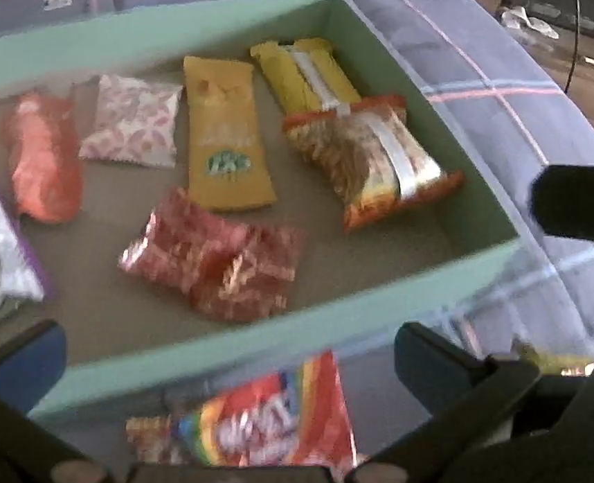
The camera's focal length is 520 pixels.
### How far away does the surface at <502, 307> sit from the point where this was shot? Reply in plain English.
In this image, the depth of the surface at <502, 307> is roughly 301 millimetres.

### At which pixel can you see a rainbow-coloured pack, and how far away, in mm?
<271, 422>, 224 millimetres

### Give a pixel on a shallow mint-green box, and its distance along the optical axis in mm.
<112, 30>, 319 millimetres

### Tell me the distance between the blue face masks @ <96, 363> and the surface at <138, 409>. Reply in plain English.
I can't find the blue face masks in this picture.

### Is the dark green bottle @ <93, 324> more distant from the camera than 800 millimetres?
No dark green bottle in view, so I can't say.

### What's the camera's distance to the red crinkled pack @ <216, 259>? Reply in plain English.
The red crinkled pack @ <216, 259> lies at roughly 263 millimetres from the camera.

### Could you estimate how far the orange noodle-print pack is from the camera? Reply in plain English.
The photo places the orange noodle-print pack at a depth of 271 millimetres.

